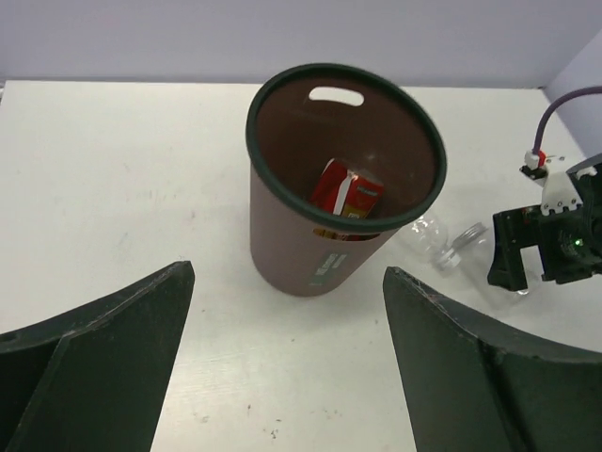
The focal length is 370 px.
Does the green label appear on the left or right relative to the tool tip?
[A] left
[B] right
Answer: [B]
Along the approach axis only, how far from the fingertips to the green label?
[A] 68 mm
[B] 139 mm
[C] 33 mm
Answer: [B]
